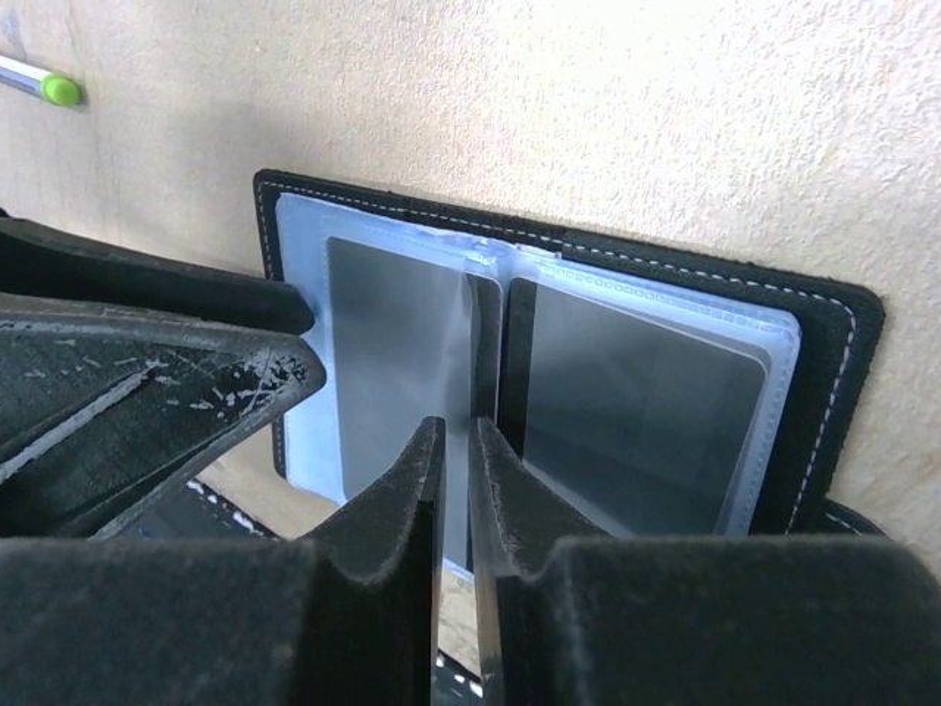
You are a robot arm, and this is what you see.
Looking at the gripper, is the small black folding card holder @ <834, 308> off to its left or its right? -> right
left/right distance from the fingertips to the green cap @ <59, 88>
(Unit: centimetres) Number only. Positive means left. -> +14
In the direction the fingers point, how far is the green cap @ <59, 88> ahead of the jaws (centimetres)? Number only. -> 13
